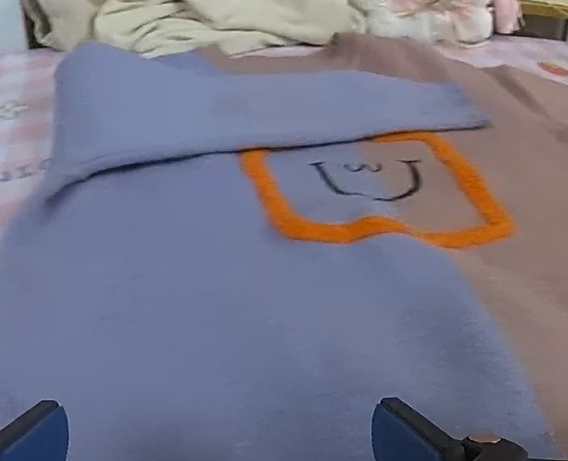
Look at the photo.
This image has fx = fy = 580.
The estimated depth of the surface at (546, 237) from the camera is 294 mm.
The camera depth at the surface at (298, 265) is 260 mm.
The camera is separated from the surface at (139, 221) by 284 mm.
Measured from the camera, the surface at (288, 351) is 219 mm away.
Seen from the camera, of the surface at (188, 245) and the surface at (358, 32) the further one is the surface at (358, 32).
In this image, the depth of the surface at (502, 36) is roughly 646 mm.
The direct distance between the surface at (546, 237) and the surface at (358, 32) works out to 328 mm.
